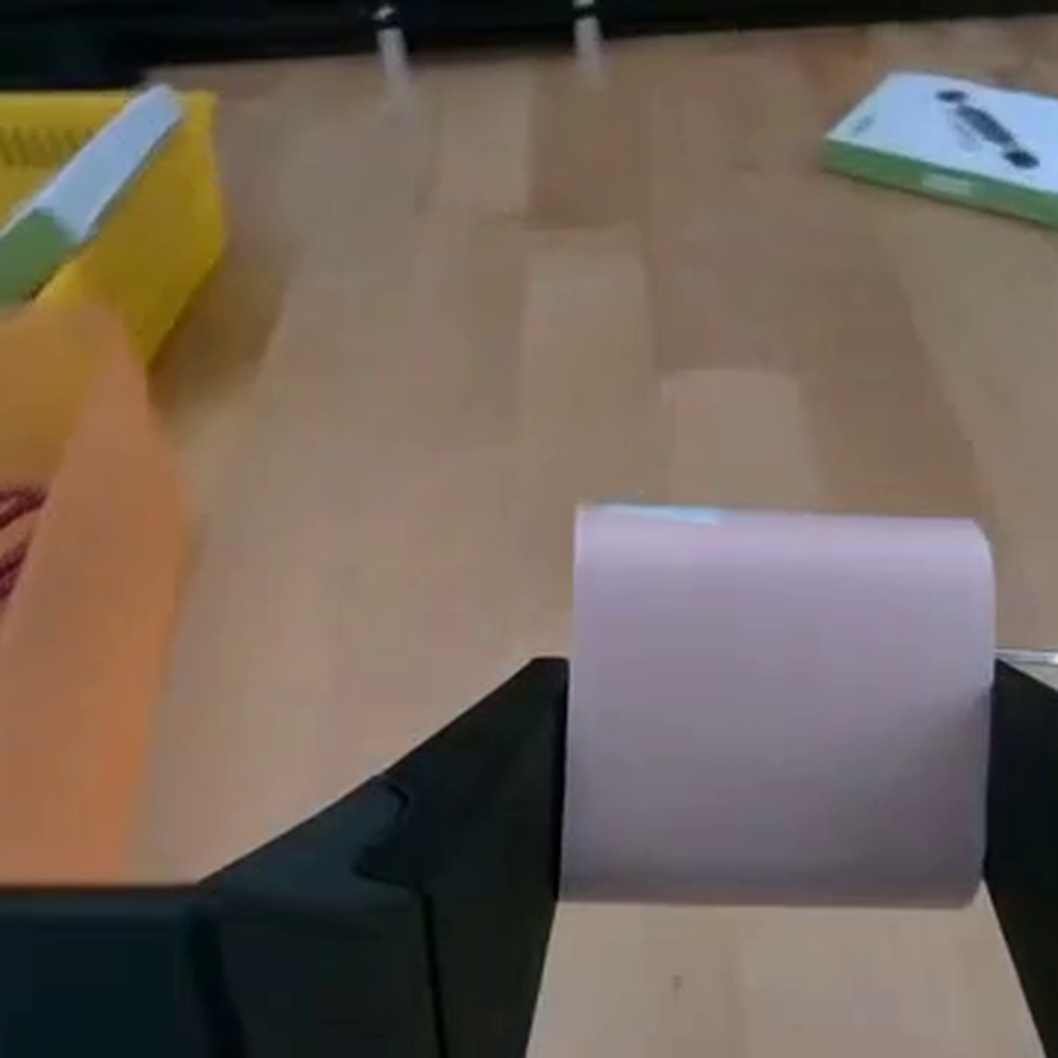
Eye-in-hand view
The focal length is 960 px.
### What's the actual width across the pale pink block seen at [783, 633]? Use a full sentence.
A grasp on the pale pink block seen at [783, 633] requires a jaw opening of about 40 mm.

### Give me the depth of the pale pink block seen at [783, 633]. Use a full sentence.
Measured from the camera, the pale pink block seen at [783, 633] is 93 mm away.

